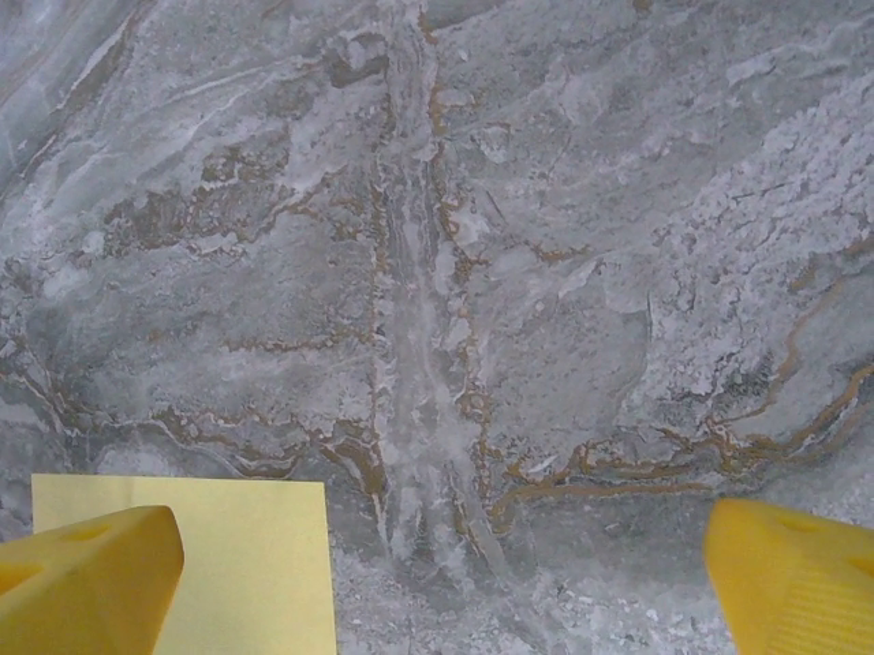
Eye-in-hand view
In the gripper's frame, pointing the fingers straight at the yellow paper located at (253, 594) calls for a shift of 76 mm left and 118 mm down.
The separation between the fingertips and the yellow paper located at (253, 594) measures 162 mm.
